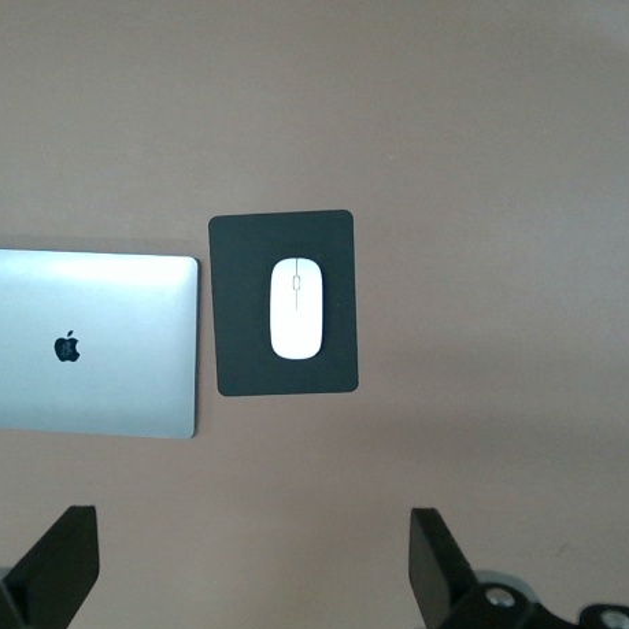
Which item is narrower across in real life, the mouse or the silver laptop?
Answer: The mouse
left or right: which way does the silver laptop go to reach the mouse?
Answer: Right
